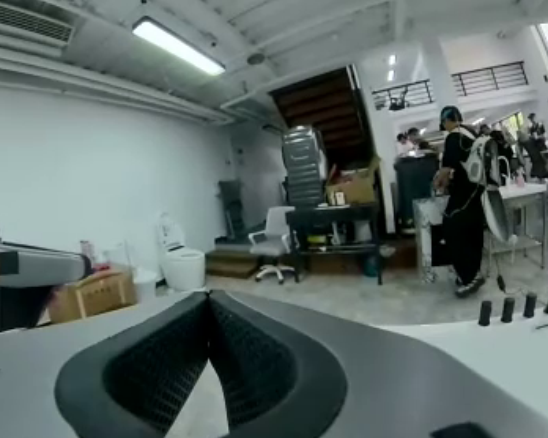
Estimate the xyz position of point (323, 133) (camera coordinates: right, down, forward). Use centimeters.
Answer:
(92.2, -148.1, 412.9)

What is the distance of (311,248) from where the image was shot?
320.2 centimetres

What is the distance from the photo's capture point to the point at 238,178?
482.8 cm

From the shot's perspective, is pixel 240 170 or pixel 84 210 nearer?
pixel 84 210

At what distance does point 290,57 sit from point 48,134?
10.612ft

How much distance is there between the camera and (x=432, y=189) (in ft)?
9.187

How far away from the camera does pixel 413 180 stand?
3040 millimetres

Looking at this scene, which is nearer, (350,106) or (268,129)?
(350,106)

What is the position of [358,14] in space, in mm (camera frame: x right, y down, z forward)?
(1115, -2236, 2171)

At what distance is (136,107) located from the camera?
2674mm

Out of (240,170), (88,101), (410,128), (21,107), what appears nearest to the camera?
(21,107)

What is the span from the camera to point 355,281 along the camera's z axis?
9.494ft

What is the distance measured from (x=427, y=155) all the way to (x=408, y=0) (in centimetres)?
183.2

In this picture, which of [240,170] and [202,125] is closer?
[202,125]

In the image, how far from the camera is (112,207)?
2410mm

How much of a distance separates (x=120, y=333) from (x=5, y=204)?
265.9 centimetres

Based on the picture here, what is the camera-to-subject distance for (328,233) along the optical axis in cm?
329.9

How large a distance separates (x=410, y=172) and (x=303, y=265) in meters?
1.858

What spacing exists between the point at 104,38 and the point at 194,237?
3058mm

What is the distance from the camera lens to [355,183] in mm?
3038

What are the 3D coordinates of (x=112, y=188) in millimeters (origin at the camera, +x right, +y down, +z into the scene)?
(-1906, -313, 2410)

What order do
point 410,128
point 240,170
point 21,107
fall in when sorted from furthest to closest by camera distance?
1. point 240,170
2. point 410,128
3. point 21,107

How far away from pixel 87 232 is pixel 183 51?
7.177 feet
